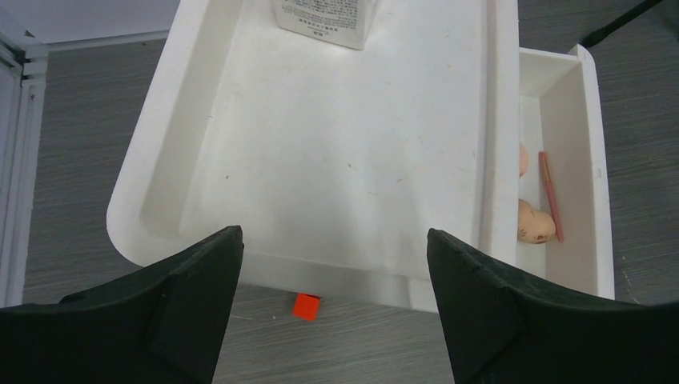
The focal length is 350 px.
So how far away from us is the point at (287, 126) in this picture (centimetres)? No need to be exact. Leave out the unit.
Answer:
21
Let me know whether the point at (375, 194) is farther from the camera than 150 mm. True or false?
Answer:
true
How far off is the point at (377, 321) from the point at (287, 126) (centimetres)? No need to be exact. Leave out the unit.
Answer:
28
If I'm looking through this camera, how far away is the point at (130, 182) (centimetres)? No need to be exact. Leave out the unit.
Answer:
16
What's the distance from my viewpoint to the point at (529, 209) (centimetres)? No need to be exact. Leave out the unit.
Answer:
32
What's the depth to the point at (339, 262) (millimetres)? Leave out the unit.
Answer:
182
